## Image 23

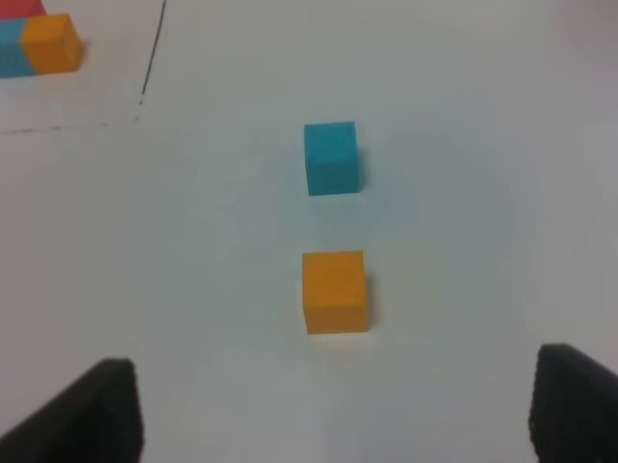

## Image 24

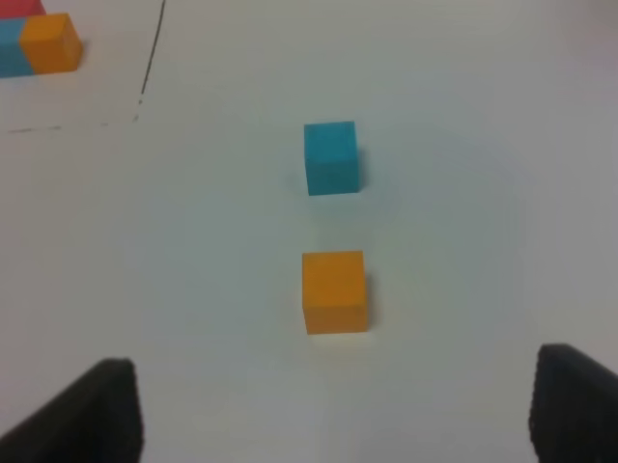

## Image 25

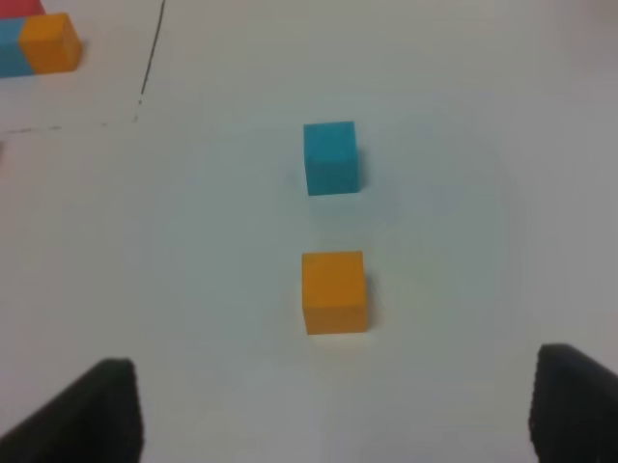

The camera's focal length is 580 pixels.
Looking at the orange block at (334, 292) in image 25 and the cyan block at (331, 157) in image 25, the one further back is the cyan block.
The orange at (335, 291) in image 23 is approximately 0.041 metres in width.
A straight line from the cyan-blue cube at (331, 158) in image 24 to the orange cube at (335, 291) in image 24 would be 0.115 metres long.
